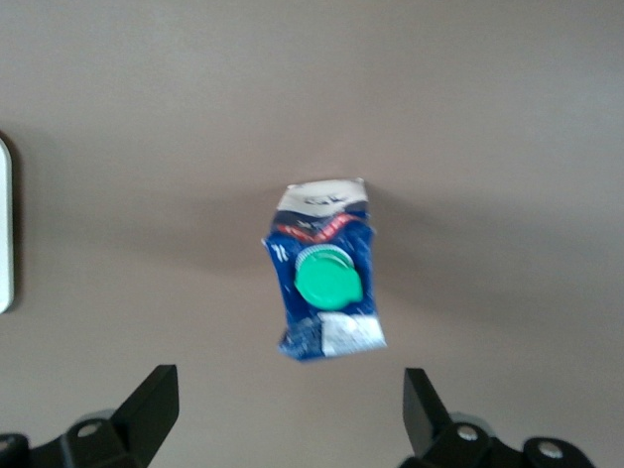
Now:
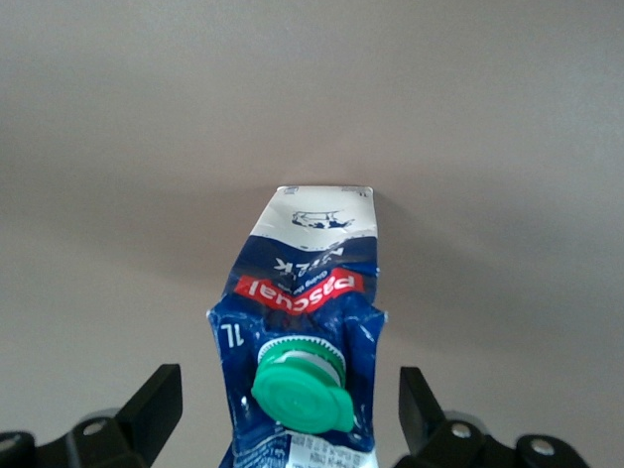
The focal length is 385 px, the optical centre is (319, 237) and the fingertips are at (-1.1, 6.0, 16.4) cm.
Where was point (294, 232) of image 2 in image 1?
[307, 207]
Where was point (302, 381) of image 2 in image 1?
[327, 268]
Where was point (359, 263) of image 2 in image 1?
[355, 212]
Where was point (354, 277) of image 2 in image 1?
[353, 216]
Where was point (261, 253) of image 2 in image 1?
[287, 218]
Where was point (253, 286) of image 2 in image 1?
[286, 227]
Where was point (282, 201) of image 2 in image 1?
[294, 192]
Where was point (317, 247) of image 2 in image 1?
[325, 214]
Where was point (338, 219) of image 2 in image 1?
[338, 197]
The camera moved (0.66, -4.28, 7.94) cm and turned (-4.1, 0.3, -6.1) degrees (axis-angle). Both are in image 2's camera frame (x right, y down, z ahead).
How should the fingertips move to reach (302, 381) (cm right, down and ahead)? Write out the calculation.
In image 1: (327, 268)
Lens distortion: small
With the camera's turn undone = (327, 268) rotated by (4.1, -0.3, 6.1) degrees = (323, 241)
Disparity in y = 241 - 381 = -140 px
Pixels from centre = 241 - 237 = 4 px
Depth = (focal length × move down - pixels from centre × move ahead) / disparity = (385 × (-4.28) - 4 × 7.94) / (-140) = (-1647.8 - 31.76) / (-140) = -1679.56 / (-140) = 12.0 cm
Right of the camera = (x - centre x) × depth / focal length = (302 - 319) × 12.0 / 385 = -0.5 cm
Down from the camera = (y - centre y) × depth / focal length = (381 - 237) × 12.0 / 385 = 4.5 cm
From the fingertips = (right, down, depth) - fingertips = (-0.5, 4.5, 12.0) - (-1.1, 6.0, 16.4) = (0.6, -1.5, -4.4) cm
If I closed now, would that point be between the fingertips? no
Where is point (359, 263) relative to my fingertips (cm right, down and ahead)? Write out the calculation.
In image 1: (355, 212)
Lens distortion: small
With the camera's turn undone = (355, 212) rotated by (4.1, -0.3, 6.1) degrees = (357, 188)
Disparity in y = 188 - 263 = -75 px
Pixels from centre = 188 - 237 = -49 px
Depth = (focal length × move down - pixels from centre × move ahead) / disparity = (385 × (-4.28) - (-49) × 7.94) / (-75) = (-1647.8 - (-389.06)) / (-75) = -1258.74 / (-75) = 16.8 cm
Right of the camera = (x - centre x) × depth / focal length = (359 - 319) × 16.8 / 385 = 1.7 cm
Down from the camera = (y - centre y) × depth / focal length = (263 - 237) × 16.8 / 385 = 1.1 cm
From the fingertips = (right, down, depth) - fingertips = (1.7, 1.1, 16.8) - (-1.1, 6.0, 16.4) = (2.8, -4.9, 0.4) cm
If I closed now, would that point be between the fingertips? no
